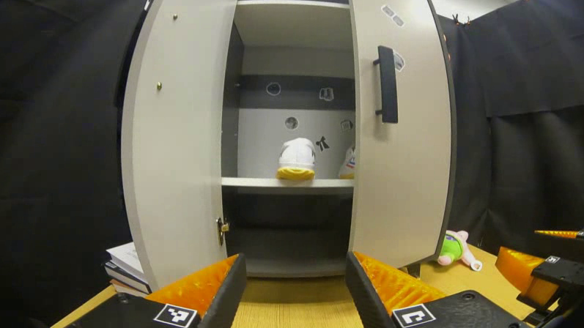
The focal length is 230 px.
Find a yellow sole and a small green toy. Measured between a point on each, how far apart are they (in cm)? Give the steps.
Yellow sole: pixel (286, 173), depth ≈ 38.6 cm
Small green toy: pixel (456, 250), depth ≈ 48.8 cm
Gap in the image plane ≈ 51.5 cm
Depth gap = 48.8 - 38.6 = 10.2 cm
Total distance = √(gap in the image plane² + depth gap²) = √(51.5² + 10.2²) = 52.5 cm
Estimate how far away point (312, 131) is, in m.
0.687
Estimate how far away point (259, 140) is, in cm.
67.6
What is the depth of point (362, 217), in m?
0.352
